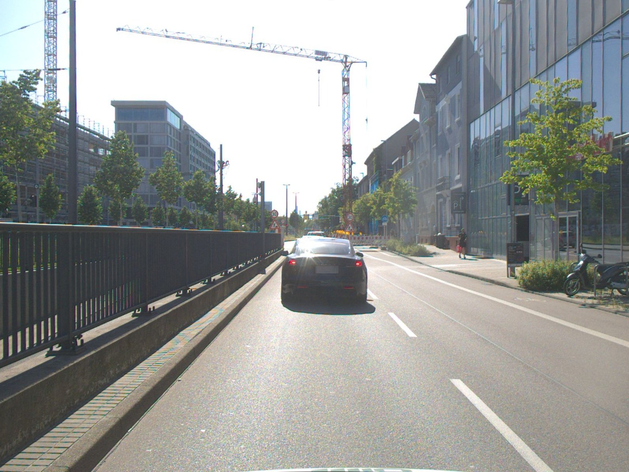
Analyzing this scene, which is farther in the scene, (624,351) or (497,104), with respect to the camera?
(497,104)

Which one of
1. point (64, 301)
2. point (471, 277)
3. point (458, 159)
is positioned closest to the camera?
point (64, 301)

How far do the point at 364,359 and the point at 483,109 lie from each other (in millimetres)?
37128

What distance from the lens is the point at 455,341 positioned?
937 centimetres

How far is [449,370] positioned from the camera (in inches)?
289

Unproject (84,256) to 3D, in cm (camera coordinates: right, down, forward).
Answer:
(-200, 17, 557)

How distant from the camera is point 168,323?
7.96m

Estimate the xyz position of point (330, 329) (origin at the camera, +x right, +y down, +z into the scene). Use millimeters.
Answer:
(258, 1447, 10347)

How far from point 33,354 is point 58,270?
78 cm

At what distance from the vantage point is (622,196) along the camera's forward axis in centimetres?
2315

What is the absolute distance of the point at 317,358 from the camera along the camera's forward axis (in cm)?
789

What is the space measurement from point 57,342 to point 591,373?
18.9ft

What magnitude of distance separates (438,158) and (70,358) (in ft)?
176

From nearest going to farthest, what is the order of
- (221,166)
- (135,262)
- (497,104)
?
1. (135,262)
2. (497,104)
3. (221,166)

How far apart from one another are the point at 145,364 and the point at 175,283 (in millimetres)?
2772

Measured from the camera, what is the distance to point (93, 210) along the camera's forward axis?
69.6 m

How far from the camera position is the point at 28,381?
429 cm

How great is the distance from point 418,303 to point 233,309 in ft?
16.5

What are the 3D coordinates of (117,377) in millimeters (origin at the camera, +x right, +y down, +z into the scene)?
(-1802, 1239, 5864)

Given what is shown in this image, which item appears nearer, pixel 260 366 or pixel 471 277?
pixel 260 366

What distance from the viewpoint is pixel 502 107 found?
125 ft

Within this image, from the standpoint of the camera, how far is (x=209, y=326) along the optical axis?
9.28 meters

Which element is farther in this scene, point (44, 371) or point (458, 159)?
point (458, 159)
